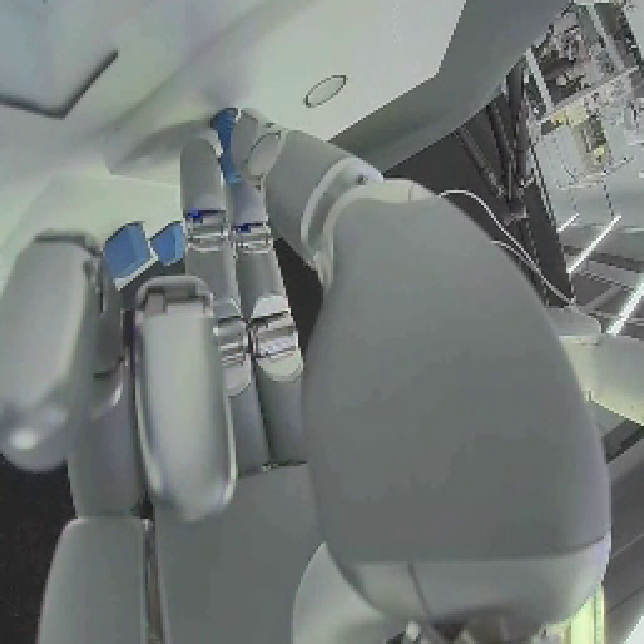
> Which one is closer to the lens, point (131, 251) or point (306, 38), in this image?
point (306, 38)
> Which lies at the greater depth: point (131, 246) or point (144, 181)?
point (131, 246)
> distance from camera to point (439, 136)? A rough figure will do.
about 53 cm
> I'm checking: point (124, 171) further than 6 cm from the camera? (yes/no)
yes
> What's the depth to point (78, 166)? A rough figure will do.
about 9 cm
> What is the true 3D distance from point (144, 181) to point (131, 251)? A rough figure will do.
about 4 cm
